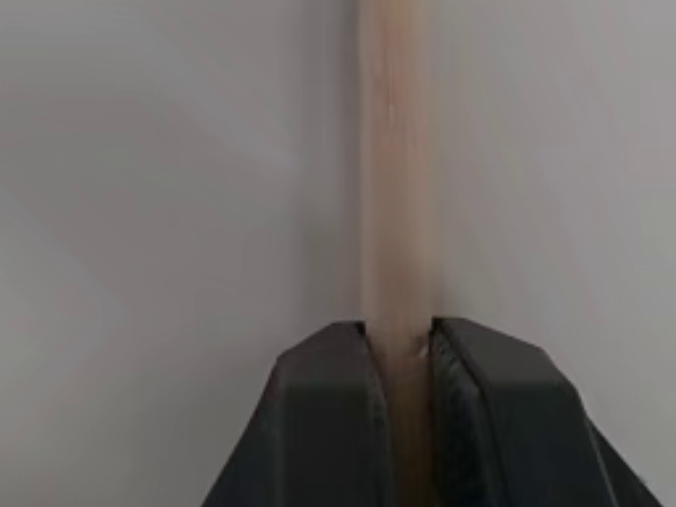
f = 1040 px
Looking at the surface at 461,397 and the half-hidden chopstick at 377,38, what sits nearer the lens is the surface at 461,397.
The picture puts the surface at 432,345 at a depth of 3.7 in.
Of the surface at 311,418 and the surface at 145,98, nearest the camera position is the surface at 311,418.
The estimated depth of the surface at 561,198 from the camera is 4.1 in.
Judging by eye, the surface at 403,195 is 4.1 in from the camera.
